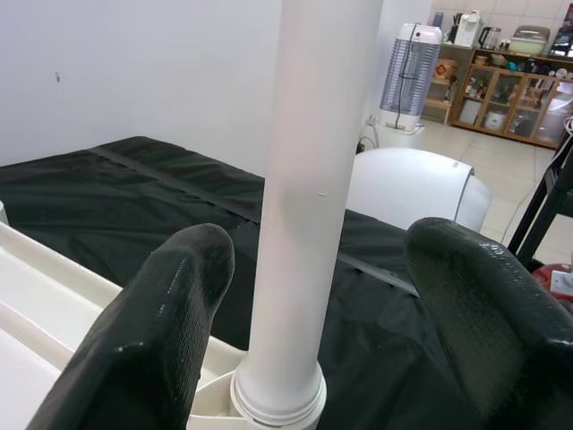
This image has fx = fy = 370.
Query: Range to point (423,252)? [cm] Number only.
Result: 9.2
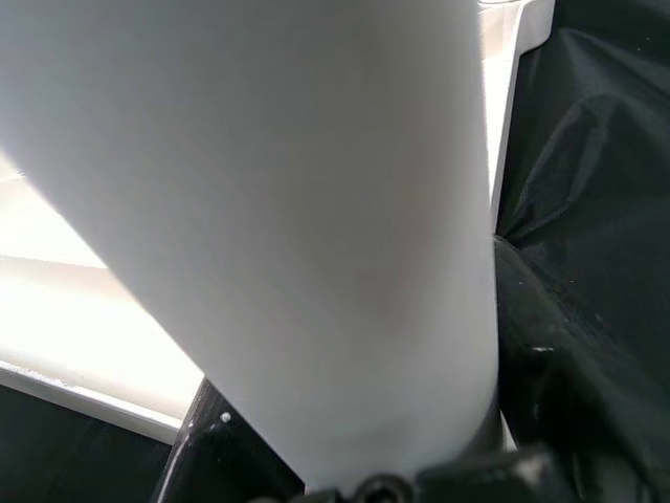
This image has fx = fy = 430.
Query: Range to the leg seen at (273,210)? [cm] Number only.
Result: 5.6
